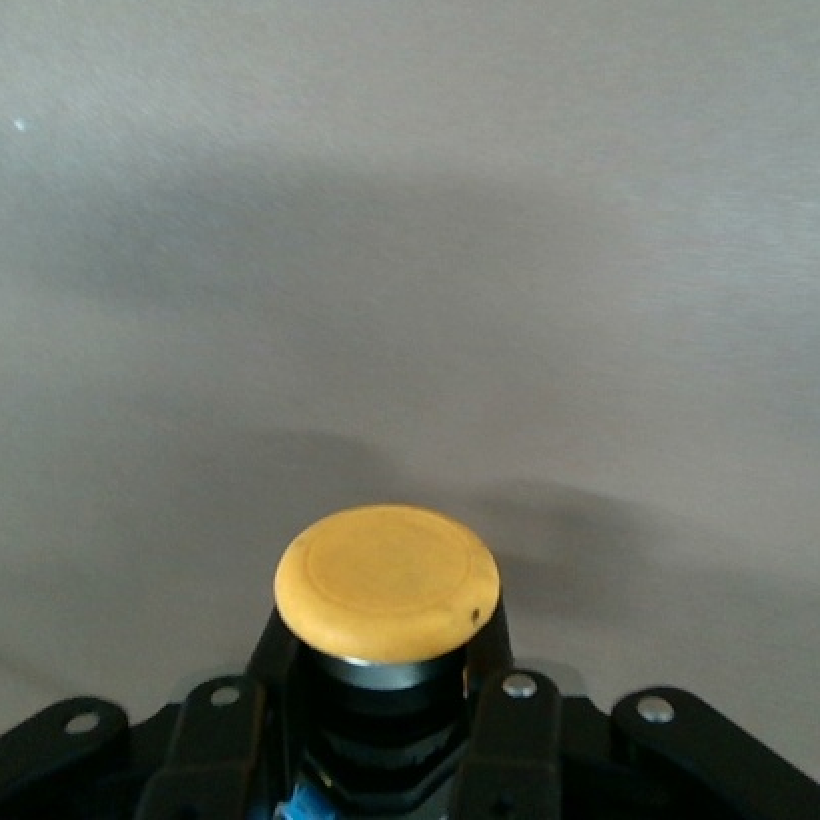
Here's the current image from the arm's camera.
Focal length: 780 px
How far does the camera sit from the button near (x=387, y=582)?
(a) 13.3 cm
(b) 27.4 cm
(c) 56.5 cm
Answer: (a) 13.3 cm
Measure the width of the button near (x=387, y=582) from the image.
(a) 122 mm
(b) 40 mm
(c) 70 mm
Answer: (b) 40 mm
